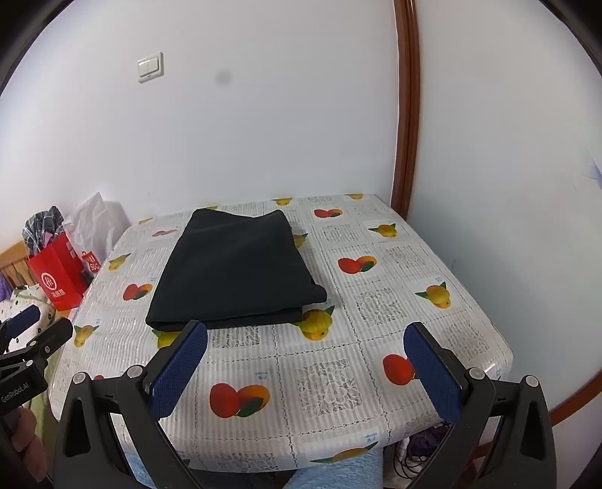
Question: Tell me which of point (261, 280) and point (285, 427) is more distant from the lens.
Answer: Point (261, 280).

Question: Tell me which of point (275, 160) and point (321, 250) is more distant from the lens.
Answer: Point (275, 160).

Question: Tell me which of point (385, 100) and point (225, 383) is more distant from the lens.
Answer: Point (385, 100).

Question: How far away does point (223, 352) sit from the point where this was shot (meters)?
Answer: ~0.314 metres.

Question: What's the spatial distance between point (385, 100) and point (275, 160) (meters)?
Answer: ~0.420 metres.

